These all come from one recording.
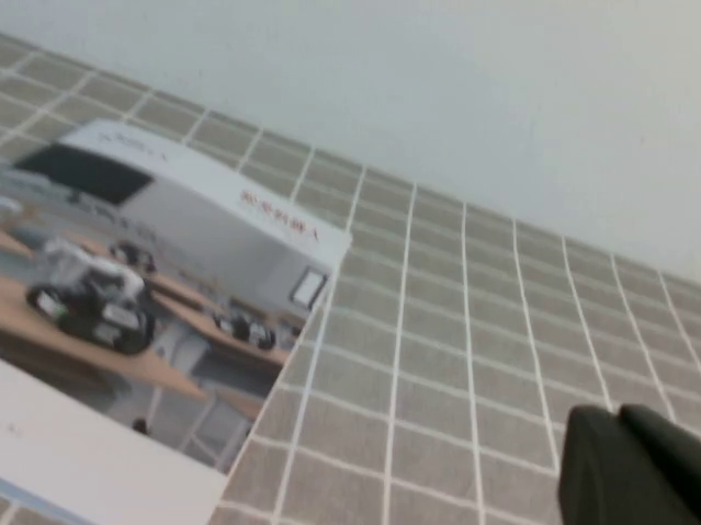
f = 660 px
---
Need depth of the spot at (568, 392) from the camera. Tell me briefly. Somewhere near 43.5 centimeters.
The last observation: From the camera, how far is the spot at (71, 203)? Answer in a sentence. That's 39.7 centimeters.
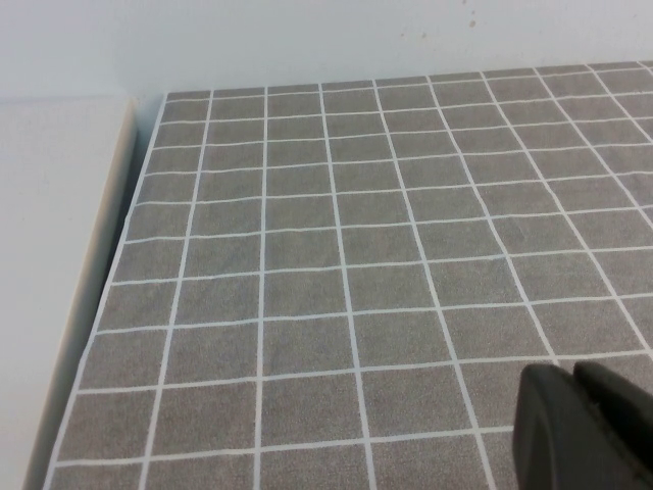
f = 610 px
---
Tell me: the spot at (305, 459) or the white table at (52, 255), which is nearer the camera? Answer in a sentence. The spot at (305, 459) is nearer the lens.
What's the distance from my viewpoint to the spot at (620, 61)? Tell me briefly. Approximately 60.1 centimeters.
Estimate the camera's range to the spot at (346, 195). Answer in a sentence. I'd say 45.6 centimeters.
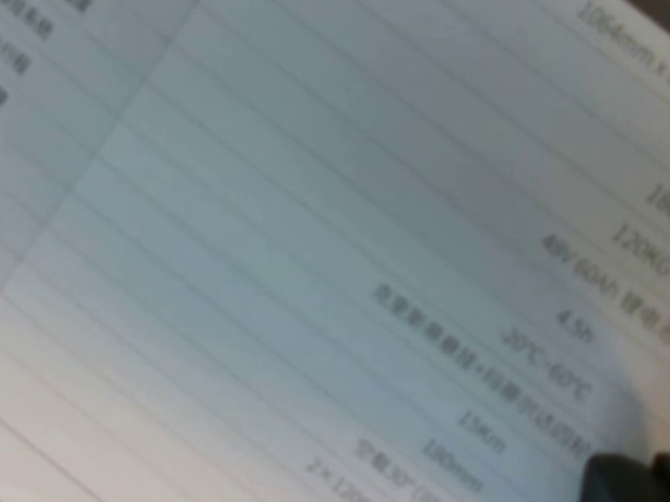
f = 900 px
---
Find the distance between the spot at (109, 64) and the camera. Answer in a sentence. It's roughly 13.8 centimeters from the lens.
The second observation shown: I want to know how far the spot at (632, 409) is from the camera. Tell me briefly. Depth: 9.1 centimeters.
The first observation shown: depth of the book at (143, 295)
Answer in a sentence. The book at (143, 295) sits about 35.7 centimeters away.
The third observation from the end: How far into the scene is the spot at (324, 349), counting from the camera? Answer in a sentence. The camera is 38.6 centimeters from the spot at (324, 349).
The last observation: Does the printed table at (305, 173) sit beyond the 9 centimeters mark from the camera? Yes.
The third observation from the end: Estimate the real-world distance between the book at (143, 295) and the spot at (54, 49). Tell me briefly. About 34.3 centimeters.
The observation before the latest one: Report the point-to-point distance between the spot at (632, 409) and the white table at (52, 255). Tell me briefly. Roughly 39.9 centimeters.
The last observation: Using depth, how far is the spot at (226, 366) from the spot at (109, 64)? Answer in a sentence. It comes to 5.0 centimeters.
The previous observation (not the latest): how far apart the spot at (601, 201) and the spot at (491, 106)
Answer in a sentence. I get 15.4 centimeters.
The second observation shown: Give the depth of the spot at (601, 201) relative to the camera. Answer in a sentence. It's about 43.1 centimeters away.
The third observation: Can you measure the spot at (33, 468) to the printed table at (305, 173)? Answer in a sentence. It comes to 6.7 centimeters.
